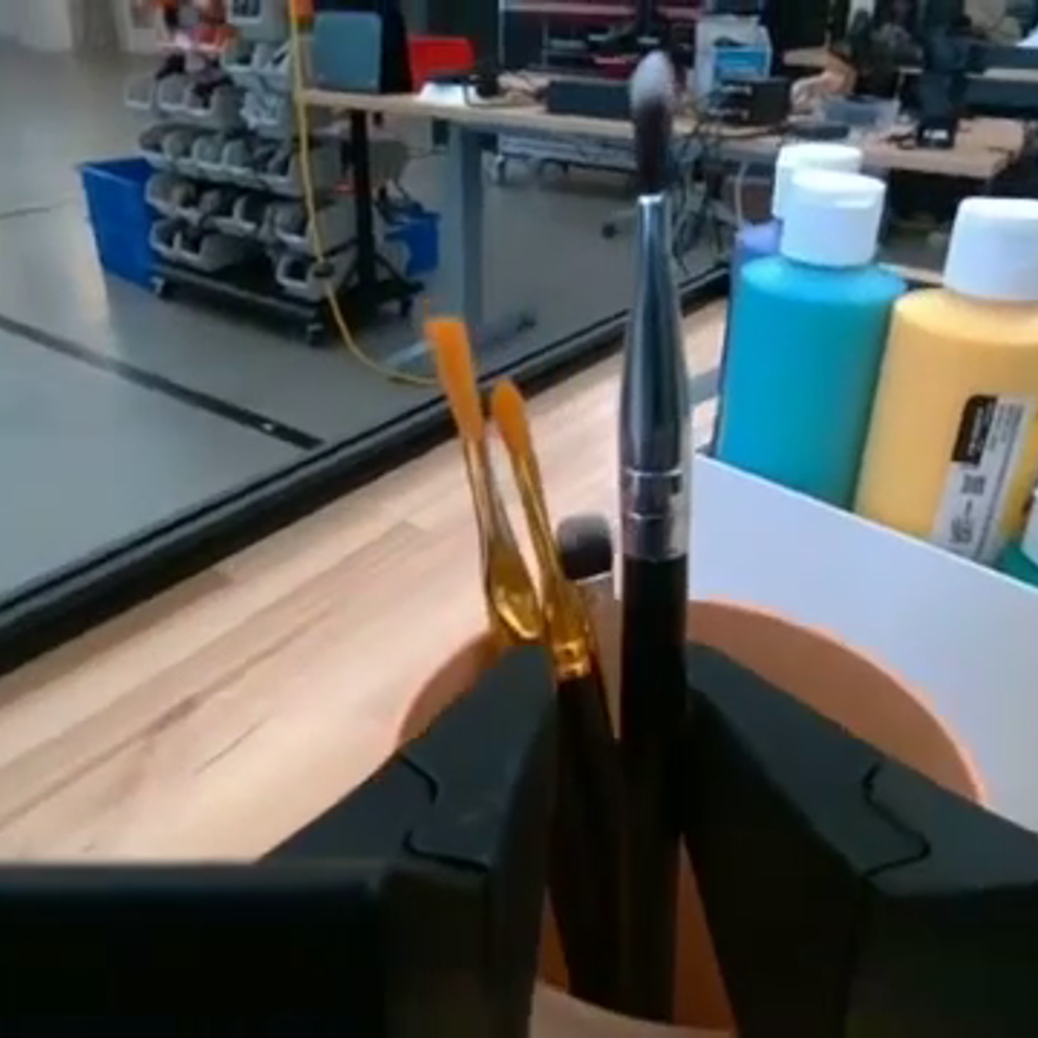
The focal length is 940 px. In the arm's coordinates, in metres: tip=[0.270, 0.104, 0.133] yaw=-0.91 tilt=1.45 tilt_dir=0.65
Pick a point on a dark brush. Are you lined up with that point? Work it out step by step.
Dark brush: pixel (644, 520)
Where the gripper would land if it went straight down: (615, 690)
Gap right in the image ≈ 0.001 m
Gap up in the image ≈ -0.006 m (measured in the arm's xy plane; from this camera angle, the point appears above the landing spot)
Image right, in the arm's axes = (cos(yaw), sin(yaw)) = (cos(-0.91), sin(-0.91)) = (0.614, -0.790)
Image up, in the arm's axes = (-sin(yaw), cos(yaw)) = (0.790, 0.614)
Move = gap right * image right + gap up * image up = 0.001 * (0.614, -0.790) + (-0.006) * (0.790, 0.614) = (-0.004, -0.004) m
Target = tip + move = (0.270, 0.104) + (-0.004, -0.004) = (0.266, 0.100) m
Length of the move = sqrt((-0.004)^2 + (-0.004)^2) = 0.006 m
Lined up (within 0.02 m)? 0.006 < 0.02, so yes
